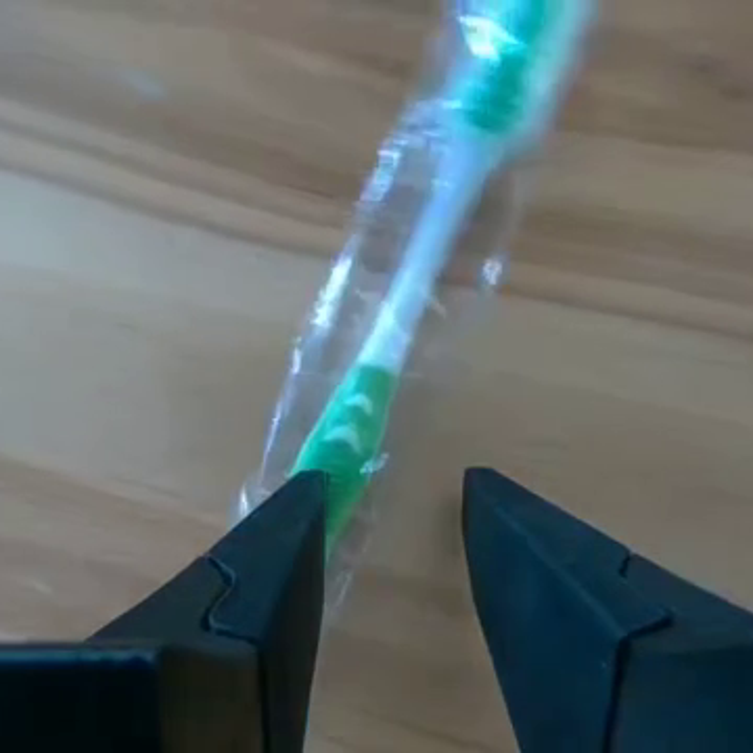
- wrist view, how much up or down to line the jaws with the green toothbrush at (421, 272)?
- Move 0.035 m up.
